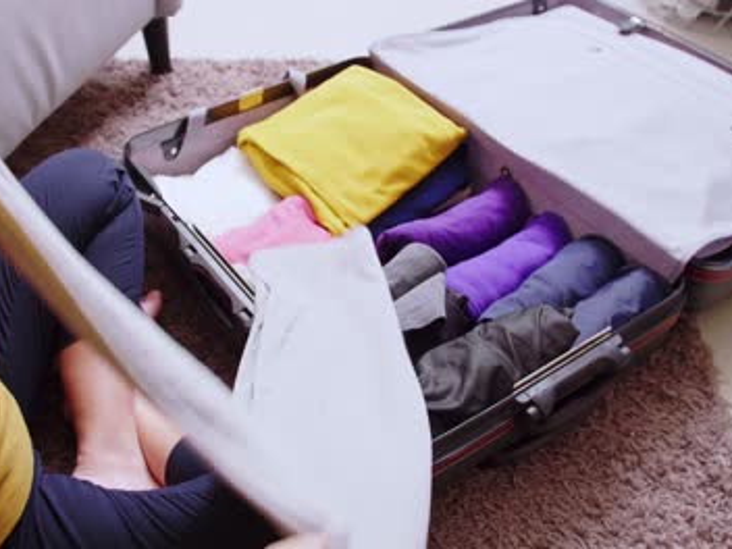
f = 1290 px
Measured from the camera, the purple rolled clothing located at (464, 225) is 1.65 m away.
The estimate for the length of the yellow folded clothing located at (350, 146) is 0.28 m.
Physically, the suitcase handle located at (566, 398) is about 0.20 m in length.
